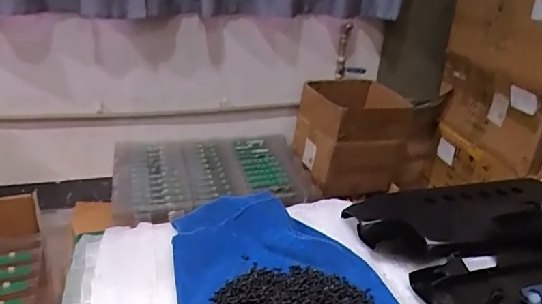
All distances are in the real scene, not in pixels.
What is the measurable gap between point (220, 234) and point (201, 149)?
1217 millimetres

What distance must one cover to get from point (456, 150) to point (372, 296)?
1.42 m

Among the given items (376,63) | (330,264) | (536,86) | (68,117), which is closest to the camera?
(330,264)

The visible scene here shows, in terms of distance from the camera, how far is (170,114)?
1625 mm

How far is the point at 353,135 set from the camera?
1.54 meters

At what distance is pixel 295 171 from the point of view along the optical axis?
5.484ft

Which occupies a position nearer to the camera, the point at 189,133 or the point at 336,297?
the point at 336,297

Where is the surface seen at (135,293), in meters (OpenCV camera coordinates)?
(-0.105, 0.110, 0.353)

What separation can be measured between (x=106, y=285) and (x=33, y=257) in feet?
1.56

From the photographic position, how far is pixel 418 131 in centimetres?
171.0

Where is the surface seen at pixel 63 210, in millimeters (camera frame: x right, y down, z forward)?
(-798, 227, 1746)

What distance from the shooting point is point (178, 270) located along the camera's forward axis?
1.213ft

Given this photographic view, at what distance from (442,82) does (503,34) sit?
0.32 meters

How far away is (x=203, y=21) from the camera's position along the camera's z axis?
4.220ft

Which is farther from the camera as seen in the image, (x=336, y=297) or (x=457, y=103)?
(x=457, y=103)

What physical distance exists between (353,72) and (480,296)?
4.598ft

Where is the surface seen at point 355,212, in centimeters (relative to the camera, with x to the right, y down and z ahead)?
(8.4, 6.0, 45.2)

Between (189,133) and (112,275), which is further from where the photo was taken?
(189,133)

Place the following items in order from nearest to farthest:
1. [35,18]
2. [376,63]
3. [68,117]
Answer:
[35,18] → [68,117] → [376,63]

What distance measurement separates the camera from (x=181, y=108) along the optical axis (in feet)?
5.30

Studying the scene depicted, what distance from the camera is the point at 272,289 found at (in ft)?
1.16

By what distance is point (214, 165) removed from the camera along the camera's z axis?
1.62 metres

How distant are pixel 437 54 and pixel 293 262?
153.6cm
